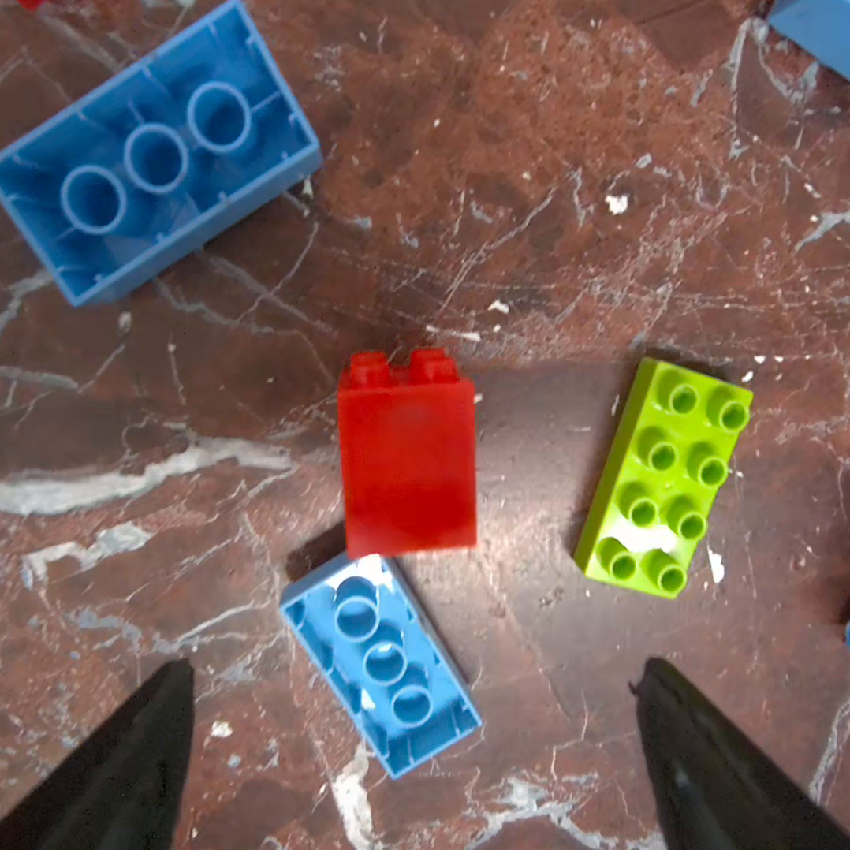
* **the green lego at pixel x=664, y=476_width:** 0.03 metres
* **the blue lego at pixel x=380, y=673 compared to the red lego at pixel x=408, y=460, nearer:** The red lego
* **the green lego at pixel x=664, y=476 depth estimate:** 0.16 metres
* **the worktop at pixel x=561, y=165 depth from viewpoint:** 0.15 metres
